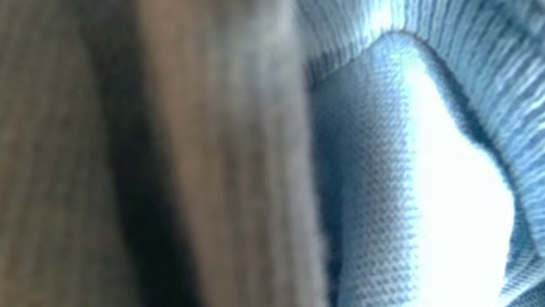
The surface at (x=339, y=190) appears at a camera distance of 0.08 metres.
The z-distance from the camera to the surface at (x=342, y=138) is 0.08 metres.
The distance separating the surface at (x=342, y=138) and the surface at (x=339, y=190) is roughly 0.01 metres.
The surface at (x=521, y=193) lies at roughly 0.08 metres from the camera.
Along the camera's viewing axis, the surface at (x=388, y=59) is 0.08 metres out.
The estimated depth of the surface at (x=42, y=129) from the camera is 0.07 metres.
